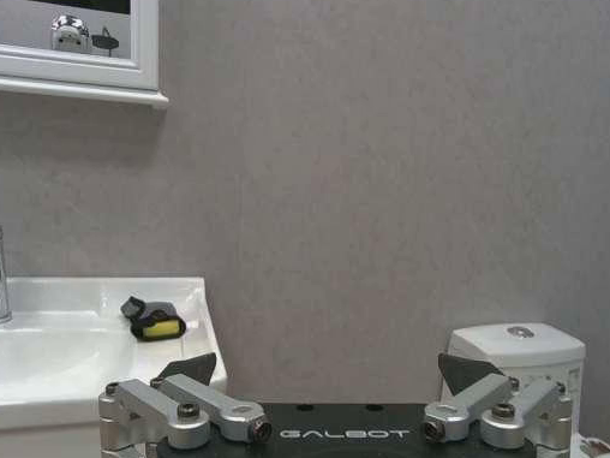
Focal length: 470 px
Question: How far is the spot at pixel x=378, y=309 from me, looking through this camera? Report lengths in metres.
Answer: 1.221 m

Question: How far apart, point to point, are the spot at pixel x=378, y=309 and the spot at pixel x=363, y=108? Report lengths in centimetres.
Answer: 50.5 cm

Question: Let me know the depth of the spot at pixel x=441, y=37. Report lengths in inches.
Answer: 45.6 in

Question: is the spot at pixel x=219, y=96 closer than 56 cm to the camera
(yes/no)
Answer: no

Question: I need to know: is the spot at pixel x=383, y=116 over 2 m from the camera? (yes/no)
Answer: no

